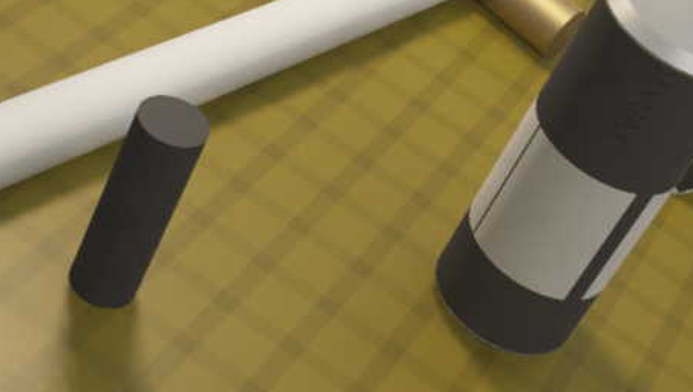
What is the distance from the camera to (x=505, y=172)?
523 mm

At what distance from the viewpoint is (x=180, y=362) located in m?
0.492

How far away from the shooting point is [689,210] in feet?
2.161

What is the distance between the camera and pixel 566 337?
553mm

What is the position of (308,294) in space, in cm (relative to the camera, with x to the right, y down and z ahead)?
(-1.2, 3.2, 53.5)

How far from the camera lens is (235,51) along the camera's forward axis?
1.884 feet

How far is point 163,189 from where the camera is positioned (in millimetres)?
464

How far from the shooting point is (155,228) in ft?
1.563

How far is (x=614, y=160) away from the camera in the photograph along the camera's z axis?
1.612ft

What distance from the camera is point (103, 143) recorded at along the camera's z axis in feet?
1.751

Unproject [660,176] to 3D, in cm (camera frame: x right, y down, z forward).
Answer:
(9.7, -0.6, 49.7)
